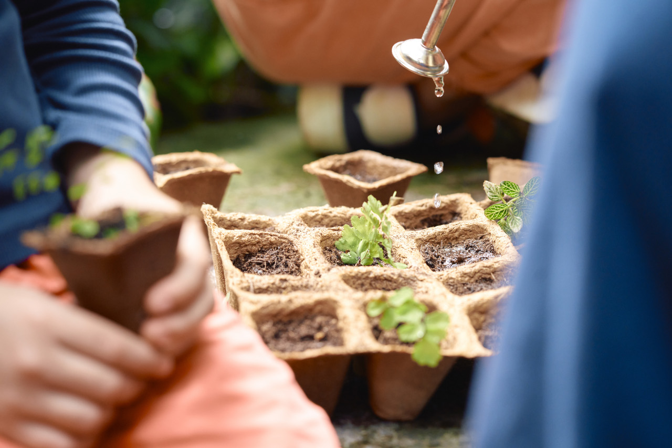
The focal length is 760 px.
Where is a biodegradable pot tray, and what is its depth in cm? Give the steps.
Pixel: (362, 288)
Edge pixels: (217, 274), (496, 304)
Apparent size = sqrt((496 - 217)**2 + (304 - 274)**2) = 281 px
Actual size ~ 17.2 cm
Distance from the camera = focal length * actual size / apparent size = 760 * 17.2 / 281 = 46.5 cm
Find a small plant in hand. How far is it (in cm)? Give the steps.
Pixel: (100, 226)
Edge pixels: (49, 225), (139, 223)
Apparent size = sqrt((139 - 49)**2 + (225 - 223)**2) = 90 px
Actual size ~ 3.8 cm
Distance from the camera = focal length * actual size / apparent size = 760 * 3.8 / 90 = 32.1 cm
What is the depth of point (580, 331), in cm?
26.4
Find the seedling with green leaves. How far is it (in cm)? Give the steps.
Pixel: (412, 324)
Edge pixels: (381, 298), (441, 356)
Apparent size = sqrt((441 - 381)**2 + (356 - 298)**2) = 83 px
Actual size ~ 4.6 cm
Distance from the camera = focal length * actual size / apparent size = 760 * 4.6 / 83 = 42.1 cm
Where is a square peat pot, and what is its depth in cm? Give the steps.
Pixel: (113, 263)
Edge pixels: (25, 244), (175, 261)
Apparent size = sqrt((175 - 25)**2 + (261 - 244)**2) = 151 px
Actual size ~ 6.2 cm
Distance from the camera = focal length * actual size / apparent size = 760 * 6.2 / 151 = 31.2 cm
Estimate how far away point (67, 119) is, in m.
0.38
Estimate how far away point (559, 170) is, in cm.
26.5
